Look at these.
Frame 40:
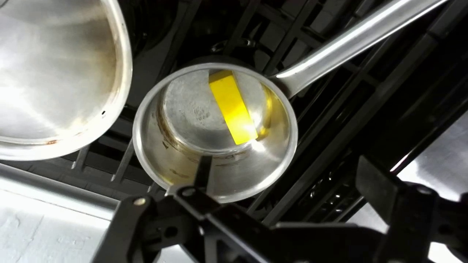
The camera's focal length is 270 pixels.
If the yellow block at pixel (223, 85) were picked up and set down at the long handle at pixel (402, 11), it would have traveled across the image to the right.
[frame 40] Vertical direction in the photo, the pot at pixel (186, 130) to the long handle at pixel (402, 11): up.
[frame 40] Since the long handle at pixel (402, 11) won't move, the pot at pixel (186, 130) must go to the right in the image to meet it.
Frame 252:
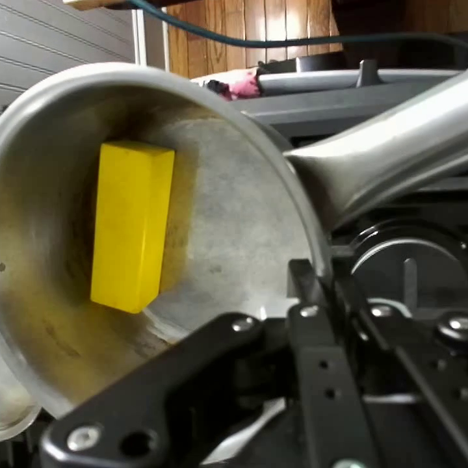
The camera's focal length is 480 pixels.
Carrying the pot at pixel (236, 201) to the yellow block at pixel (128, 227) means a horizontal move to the left in the frame.
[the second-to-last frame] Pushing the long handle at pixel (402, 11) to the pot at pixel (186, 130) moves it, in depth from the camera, farther
